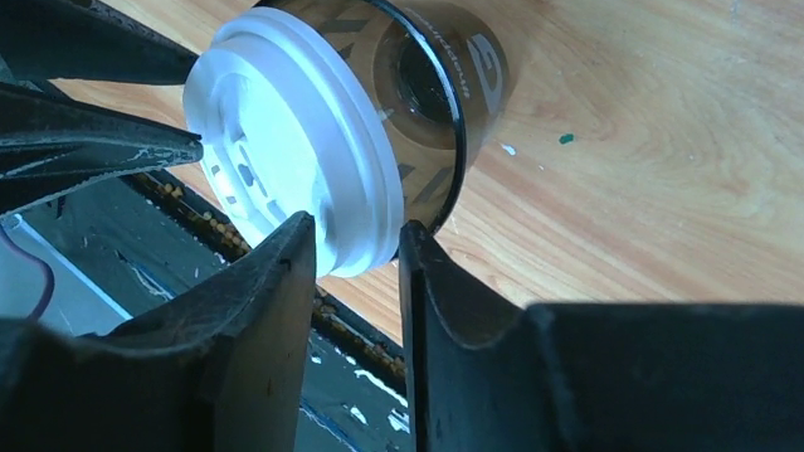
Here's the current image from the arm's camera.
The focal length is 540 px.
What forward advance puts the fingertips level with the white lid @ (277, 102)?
approx. 1.9 centimetres
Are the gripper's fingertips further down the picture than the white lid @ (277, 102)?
yes
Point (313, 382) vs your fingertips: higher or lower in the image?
lower
